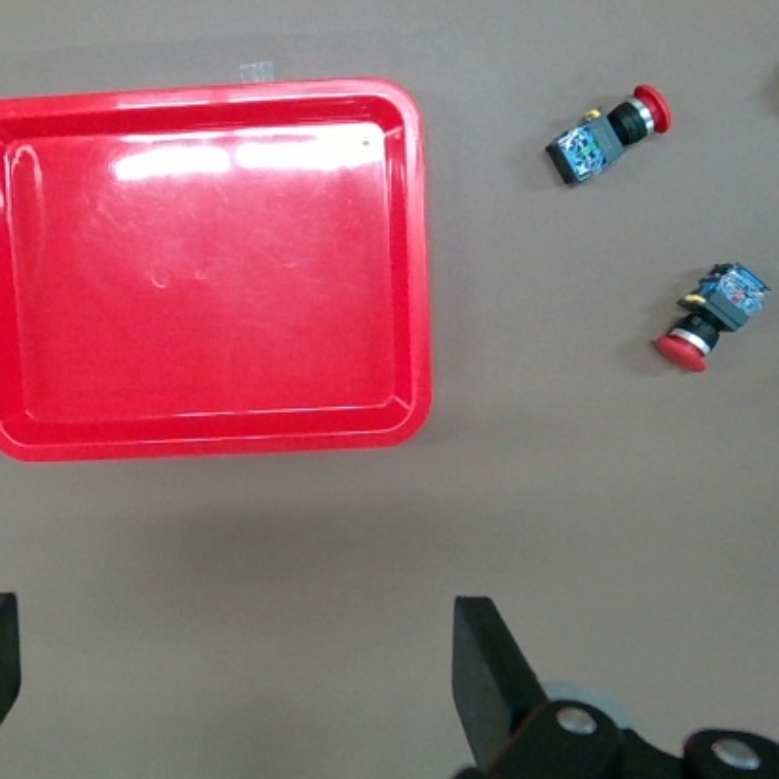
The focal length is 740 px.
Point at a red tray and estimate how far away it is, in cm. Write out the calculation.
Location: (194, 97)
Edge pixels: (187, 88), (207, 454)
Apparent size = √((207 - 187)² + (454 - 88)²) = 367 px
True size ≈ 26.3 cm
Depth = focal length · true size / apparent size = 740 · 26.3 / 367 = 53.0 cm
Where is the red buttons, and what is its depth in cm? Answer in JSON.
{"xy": [608, 135], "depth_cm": 51.1}
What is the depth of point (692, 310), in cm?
53.9
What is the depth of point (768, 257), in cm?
54.6
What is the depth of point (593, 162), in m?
0.514
